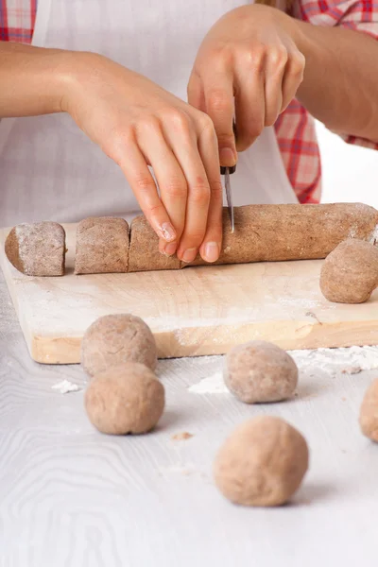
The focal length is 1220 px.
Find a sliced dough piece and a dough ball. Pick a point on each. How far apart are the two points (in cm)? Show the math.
Sliced dough piece: pixel (37, 249), depth: about 87.4 cm
Dough ball: pixel (262, 462), depth: about 59.6 cm
Gap across the image: about 18.2 cm
Depth gap = 87.4 - 59.6 = 27.8 cm
Distance = sqrt(gap across the image^2 + depth gap^2) = sqrt(18.2^2 + 27.8^2) = 33.2 cm
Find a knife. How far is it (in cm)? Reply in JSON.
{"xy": [228, 185], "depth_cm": 91.0}
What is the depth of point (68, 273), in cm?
88.9
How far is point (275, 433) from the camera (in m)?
0.601
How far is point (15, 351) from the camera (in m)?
0.777
